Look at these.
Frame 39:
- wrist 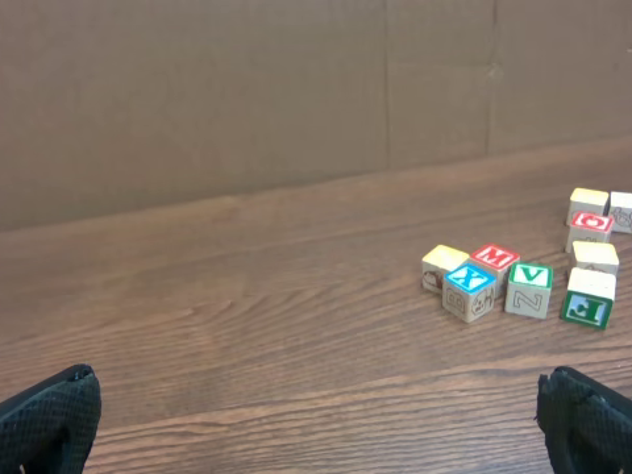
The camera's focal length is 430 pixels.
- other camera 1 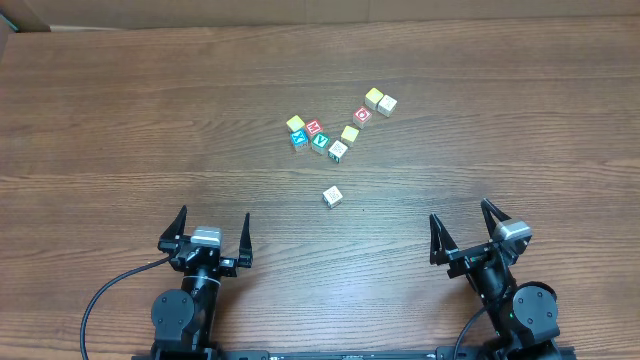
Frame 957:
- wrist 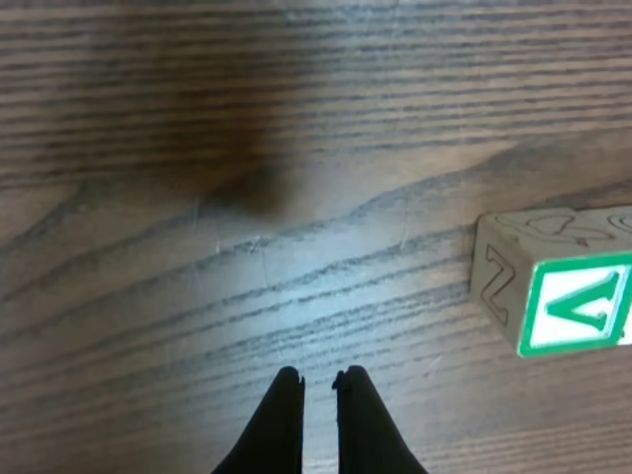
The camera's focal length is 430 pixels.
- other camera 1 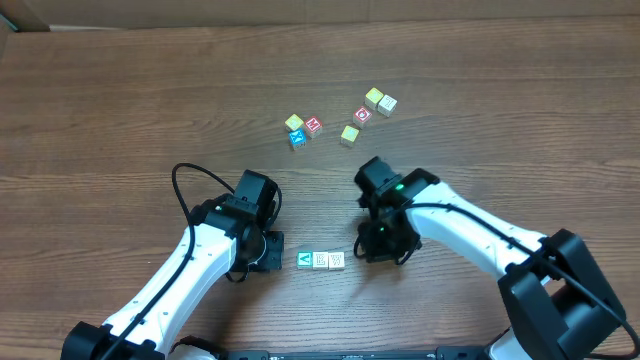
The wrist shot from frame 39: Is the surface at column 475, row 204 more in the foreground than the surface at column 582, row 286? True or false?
false
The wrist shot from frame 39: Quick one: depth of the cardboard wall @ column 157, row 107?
563 millimeters
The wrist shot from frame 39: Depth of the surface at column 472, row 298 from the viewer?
324 millimeters
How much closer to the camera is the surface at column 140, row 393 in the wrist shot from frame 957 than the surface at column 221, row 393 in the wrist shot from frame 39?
163 millimeters
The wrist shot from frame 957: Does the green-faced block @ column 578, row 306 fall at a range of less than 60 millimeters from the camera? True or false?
false
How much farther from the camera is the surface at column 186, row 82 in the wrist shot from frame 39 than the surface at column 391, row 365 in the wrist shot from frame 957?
399 millimeters
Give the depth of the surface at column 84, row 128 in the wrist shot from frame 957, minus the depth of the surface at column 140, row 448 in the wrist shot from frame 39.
-170 millimeters
